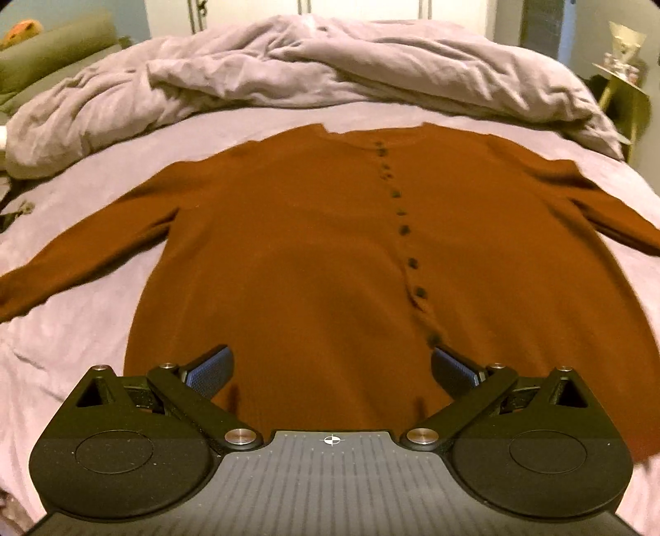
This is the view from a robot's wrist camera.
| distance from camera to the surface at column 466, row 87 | 0.487 m |
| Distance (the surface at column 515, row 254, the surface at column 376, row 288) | 0.142 m |
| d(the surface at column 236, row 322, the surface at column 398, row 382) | 0.116 m |
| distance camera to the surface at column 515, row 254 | 0.252 m |
